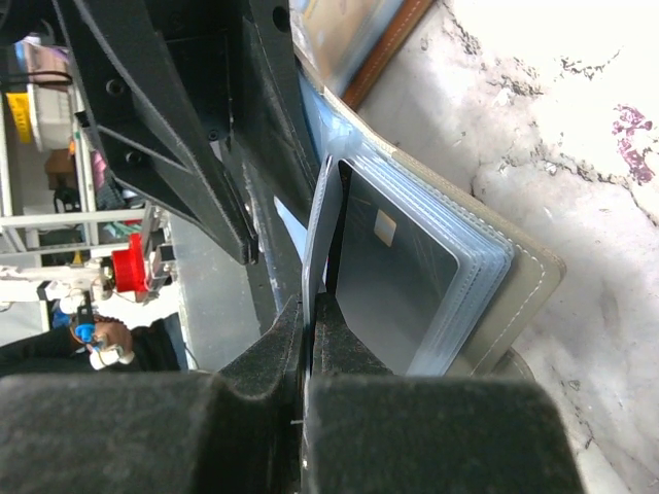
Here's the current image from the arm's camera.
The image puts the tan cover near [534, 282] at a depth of 0.100m.
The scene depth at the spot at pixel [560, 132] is 0.139m.
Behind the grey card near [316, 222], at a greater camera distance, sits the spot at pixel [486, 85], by 0.039m.
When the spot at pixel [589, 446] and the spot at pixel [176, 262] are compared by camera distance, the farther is the spot at pixel [176, 262].
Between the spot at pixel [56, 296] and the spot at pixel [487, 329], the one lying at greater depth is the spot at pixel [56, 296].
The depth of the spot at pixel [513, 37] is 0.149m.
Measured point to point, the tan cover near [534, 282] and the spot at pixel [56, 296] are 1.080m apart.
